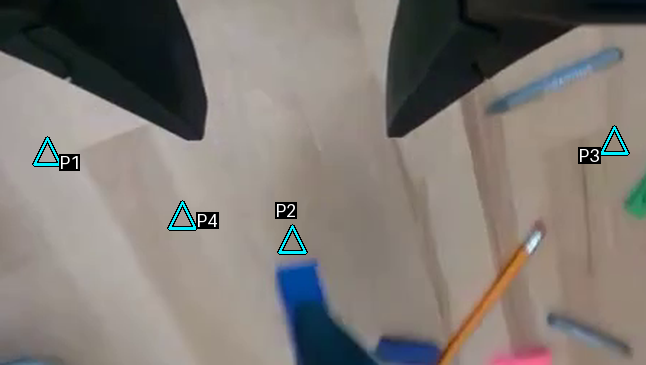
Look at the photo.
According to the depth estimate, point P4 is 31.2 cm from the camera.
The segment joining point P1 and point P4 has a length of 8.9 cm.
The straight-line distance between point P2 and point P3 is 22.7 cm.
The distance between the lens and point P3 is 30.4 cm.
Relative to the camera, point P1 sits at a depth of 29.3 cm.
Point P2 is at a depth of 32.1 cm.
